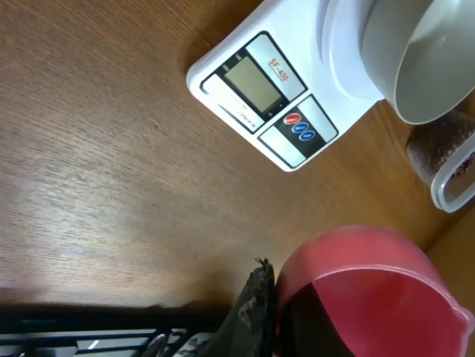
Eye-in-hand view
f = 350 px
how wide would u say the display is
Report lengths in millimetres. Use a full sentence.
Answer:
The width across the display works out to 20 millimetres.
From where this photo was taken, how far away is the display in millimetres? Use a full sentence.
Answer:
The camera sees the display at a depth of 238 millimetres.
Which one's nearer, the white scale or the pink scoop? Use a full sentence.
Answer:
Between the white scale and the pink scoop, the one more in the foreground is the pink scoop.
